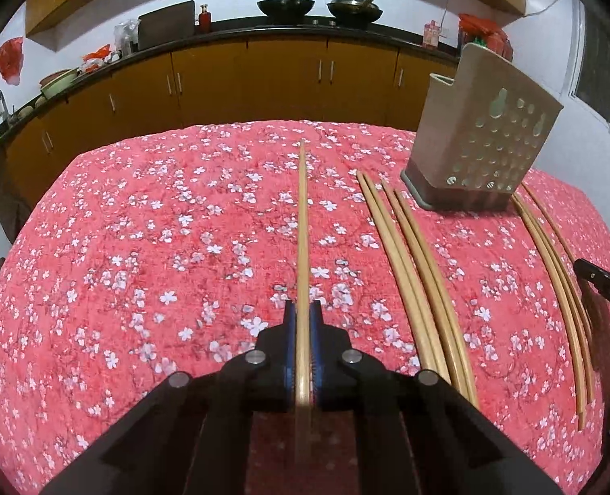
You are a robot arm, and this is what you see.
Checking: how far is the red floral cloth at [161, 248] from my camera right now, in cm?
Roughly 15.3 centimetres.

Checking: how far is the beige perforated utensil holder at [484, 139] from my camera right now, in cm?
Roughly 13.8 centimetres.

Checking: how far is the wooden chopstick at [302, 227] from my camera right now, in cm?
Roughly 15.9 centimetres.

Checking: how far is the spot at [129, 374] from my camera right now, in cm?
Roughly 9.6 centimetres.

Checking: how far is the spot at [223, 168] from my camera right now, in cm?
Roughly 21.4 centimetres.

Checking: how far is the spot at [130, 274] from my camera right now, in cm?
Roughly 13.7 centimetres.

